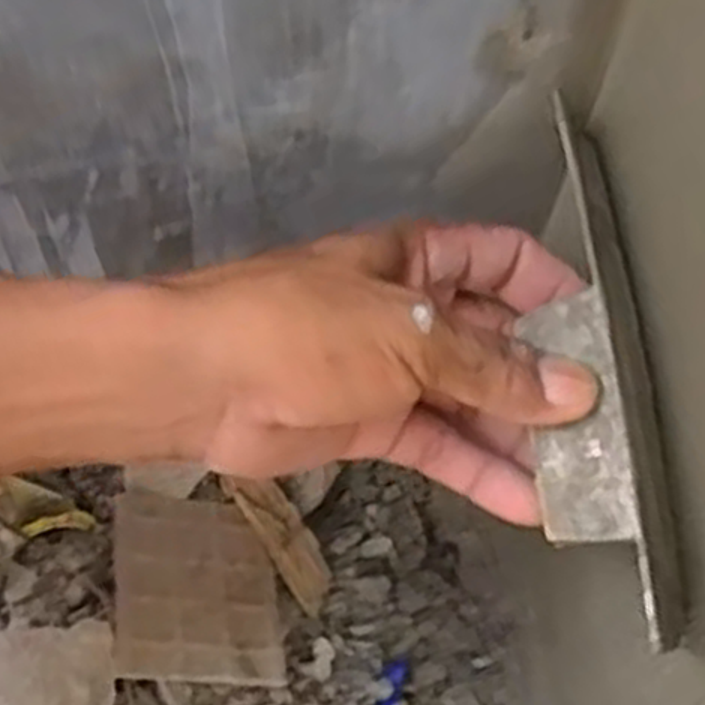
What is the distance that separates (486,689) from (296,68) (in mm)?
392

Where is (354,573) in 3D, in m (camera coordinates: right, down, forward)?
(0.000, 0.124, 0.637)

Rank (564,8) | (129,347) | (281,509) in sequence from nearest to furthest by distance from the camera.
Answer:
(129,347)
(564,8)
(281,509)

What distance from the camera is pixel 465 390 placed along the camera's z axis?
0.333 m

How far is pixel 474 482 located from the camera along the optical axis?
0.371 metres

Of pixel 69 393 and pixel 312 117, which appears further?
pixel 312 117

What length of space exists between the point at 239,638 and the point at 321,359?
0.946 ft

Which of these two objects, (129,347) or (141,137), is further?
(141,137)

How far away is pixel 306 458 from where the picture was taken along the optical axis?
0.350 meters

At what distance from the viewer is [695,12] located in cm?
33.1

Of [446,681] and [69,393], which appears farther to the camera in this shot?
[446,681]

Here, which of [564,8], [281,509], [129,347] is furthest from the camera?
[281,509]

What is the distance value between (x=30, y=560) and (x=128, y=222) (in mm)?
225

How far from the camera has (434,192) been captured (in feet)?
1.388

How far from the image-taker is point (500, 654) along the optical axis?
24.31 inches

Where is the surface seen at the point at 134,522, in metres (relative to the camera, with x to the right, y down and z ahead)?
(-0.114, 0.089, 0.581)

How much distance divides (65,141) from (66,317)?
0.077 m

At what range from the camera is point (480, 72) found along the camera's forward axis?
1.186ft

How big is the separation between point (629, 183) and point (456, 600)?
0.317m

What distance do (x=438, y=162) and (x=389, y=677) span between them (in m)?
0.309

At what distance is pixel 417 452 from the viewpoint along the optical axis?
0.374 m

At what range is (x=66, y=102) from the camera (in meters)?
0.336

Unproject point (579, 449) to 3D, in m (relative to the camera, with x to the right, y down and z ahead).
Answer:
(0.068, 0.029, 0.350)
